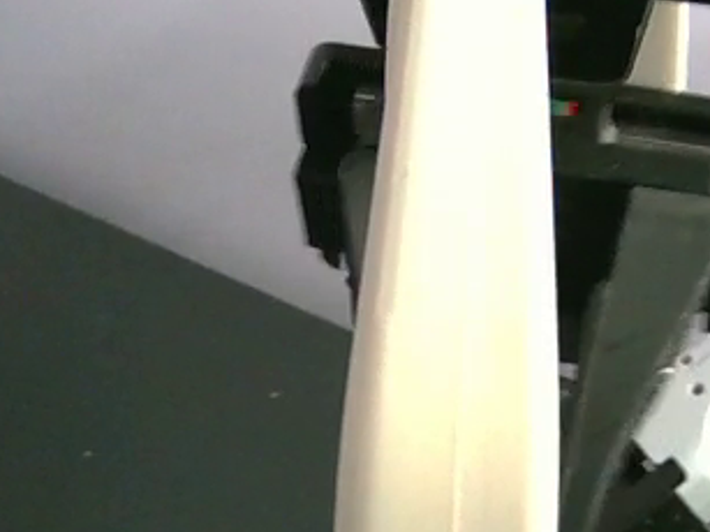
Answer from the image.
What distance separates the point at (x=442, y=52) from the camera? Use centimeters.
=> It's roughly 7.8cm from the lens.
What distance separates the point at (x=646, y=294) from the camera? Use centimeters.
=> It's roughly 15.7cm from the lens.
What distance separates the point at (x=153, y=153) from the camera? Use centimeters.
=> It's roughly 74.5cm from the lens.
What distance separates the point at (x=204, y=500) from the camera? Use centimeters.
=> It's roughly 50.2cm from the lens.
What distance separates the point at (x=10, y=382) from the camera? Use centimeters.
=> It's roughly 52.3cm from the lens.
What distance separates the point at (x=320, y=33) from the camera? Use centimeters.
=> It's roughly 68.3cm from the lens.
